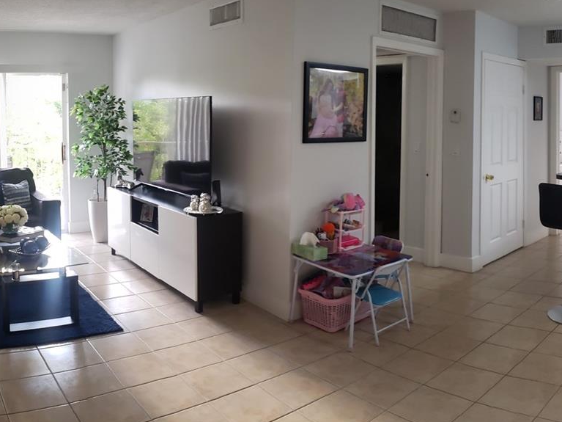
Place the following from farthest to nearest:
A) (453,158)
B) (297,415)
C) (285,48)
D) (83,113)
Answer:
(83,113)
(453,158)
(285,48)
(297,415)

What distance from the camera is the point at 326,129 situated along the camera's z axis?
4433mm

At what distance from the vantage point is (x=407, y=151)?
590 cm

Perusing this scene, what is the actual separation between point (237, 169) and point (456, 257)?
2.11 m

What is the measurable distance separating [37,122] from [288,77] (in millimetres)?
6560

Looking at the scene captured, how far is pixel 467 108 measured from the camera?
17.6ft

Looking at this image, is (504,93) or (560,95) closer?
(504,93)

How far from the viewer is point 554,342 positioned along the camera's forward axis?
385 centimetres

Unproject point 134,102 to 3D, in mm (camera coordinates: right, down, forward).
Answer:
(-1391, -1046, 6298)

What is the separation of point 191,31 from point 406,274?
2.79 metres

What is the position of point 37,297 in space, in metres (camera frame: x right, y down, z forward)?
(-1.84, 0.65, 5.13)

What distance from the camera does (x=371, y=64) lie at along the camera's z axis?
4.70 metres

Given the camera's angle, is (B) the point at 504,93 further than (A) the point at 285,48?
Yes

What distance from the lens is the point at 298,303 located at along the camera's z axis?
4.41 m

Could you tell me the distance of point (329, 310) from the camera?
4116 millimetres

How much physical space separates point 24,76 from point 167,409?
22.6ft

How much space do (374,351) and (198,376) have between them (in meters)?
1.04

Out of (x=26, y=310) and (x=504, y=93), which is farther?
(x=504, y=93)

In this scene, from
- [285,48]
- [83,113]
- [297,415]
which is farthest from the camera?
[83,113]

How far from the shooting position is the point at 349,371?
3538mm

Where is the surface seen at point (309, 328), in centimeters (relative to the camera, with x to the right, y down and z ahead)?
(20, 77, 425)

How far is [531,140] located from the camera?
6487 millimetres

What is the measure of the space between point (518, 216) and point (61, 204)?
191 inches
